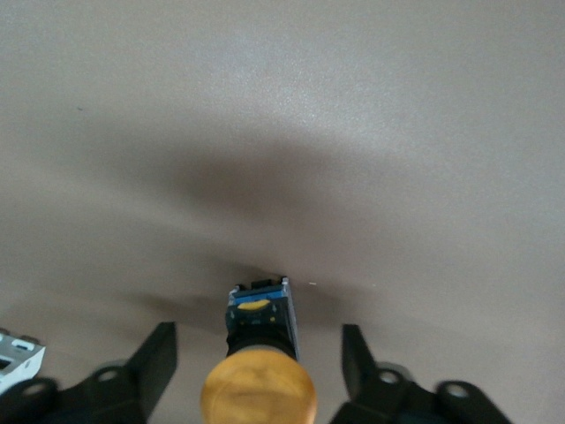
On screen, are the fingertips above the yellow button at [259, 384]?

Yes.

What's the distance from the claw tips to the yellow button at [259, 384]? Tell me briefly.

Around 5.7 cm to the yellow button at [259, 384].

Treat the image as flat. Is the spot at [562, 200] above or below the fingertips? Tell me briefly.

The spot at [562, 200] appears above the fingertips in the image.

